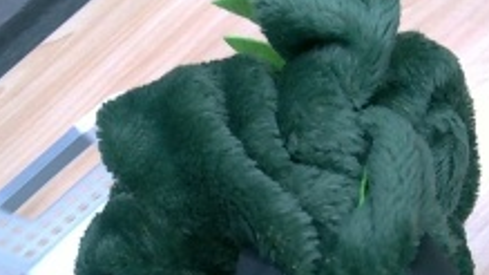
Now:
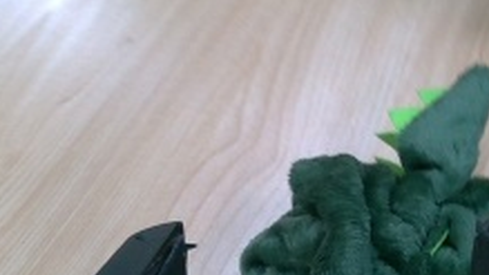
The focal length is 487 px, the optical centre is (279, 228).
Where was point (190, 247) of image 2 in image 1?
hidden
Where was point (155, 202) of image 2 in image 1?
hidden
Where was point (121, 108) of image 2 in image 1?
[439, 23]
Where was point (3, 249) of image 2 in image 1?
hidden
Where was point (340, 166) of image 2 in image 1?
moved
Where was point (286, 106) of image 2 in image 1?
out of view
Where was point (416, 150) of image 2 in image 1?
moved
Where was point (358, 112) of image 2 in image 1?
out of view
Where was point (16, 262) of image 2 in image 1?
hidden
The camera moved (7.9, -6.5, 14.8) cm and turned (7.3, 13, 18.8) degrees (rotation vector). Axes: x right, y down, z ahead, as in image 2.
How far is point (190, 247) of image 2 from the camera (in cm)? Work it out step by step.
In image 1: hidden, so can't triangulate
Depth by eye ≈ 24.8 cm
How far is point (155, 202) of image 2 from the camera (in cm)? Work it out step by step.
In image 1: hidden, so can't triangulate
Depth by eye ≈ 26.2 cm
